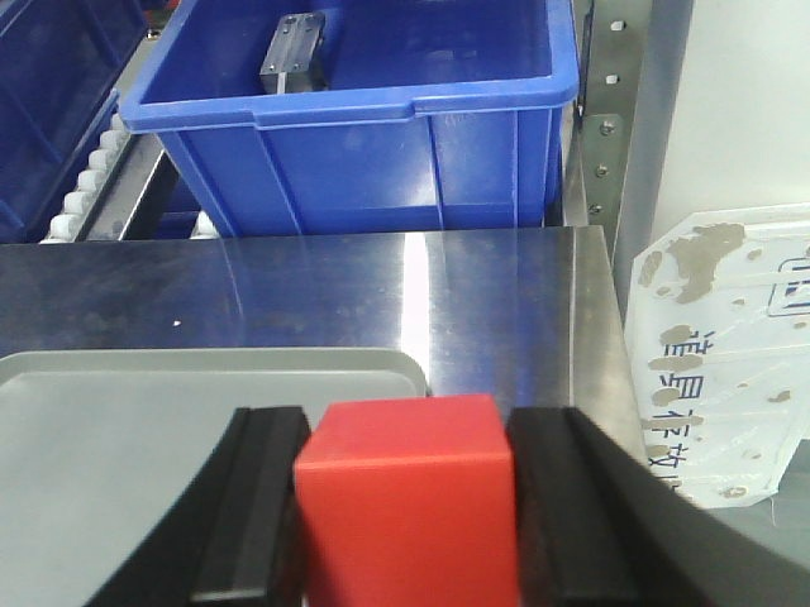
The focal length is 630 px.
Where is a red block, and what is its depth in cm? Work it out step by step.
Pixel: (406, 481)
Edge pixels: (302, 508), (514, 500)
Size in pixels = √((514 − 302)² + (508 − 500)²) = 212 px
True size ≈ 3.4 cm
Distance = focal length × true size / size in pixels = 630 × 3.4 / 212 = 10.1 cm
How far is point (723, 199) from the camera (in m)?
0.780
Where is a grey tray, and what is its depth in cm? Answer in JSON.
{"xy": [108, 433], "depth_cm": 44.4}
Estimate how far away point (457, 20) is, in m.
0.833
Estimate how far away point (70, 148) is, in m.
0.766
